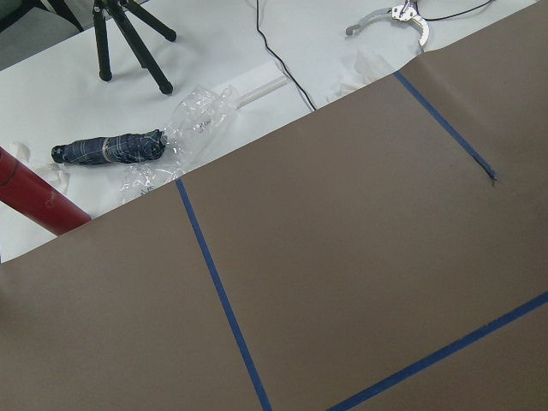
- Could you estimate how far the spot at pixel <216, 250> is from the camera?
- 56.8 cm.
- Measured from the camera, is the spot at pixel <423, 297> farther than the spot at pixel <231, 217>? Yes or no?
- No.
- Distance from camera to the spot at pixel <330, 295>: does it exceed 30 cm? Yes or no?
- Yes.
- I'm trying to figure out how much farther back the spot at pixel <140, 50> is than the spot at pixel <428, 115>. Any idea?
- 21.9 cm.
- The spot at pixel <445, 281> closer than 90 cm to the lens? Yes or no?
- Yes.
